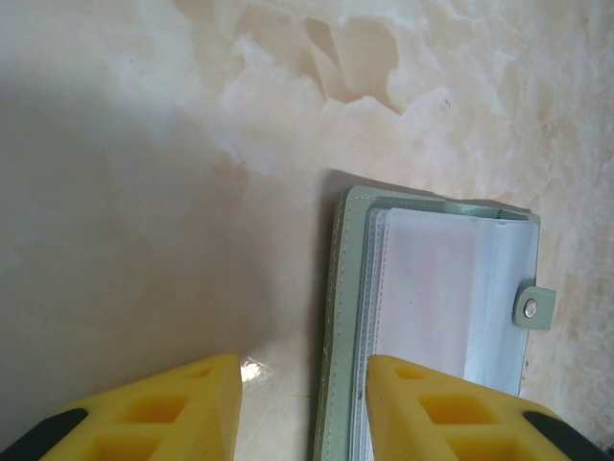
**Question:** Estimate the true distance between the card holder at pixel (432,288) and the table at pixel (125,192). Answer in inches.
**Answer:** 4.1in

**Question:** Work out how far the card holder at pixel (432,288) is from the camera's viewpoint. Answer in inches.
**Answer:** 5.3in

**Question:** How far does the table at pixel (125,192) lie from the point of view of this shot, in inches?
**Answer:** 3.0in

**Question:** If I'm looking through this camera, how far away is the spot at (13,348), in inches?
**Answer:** 2.6in

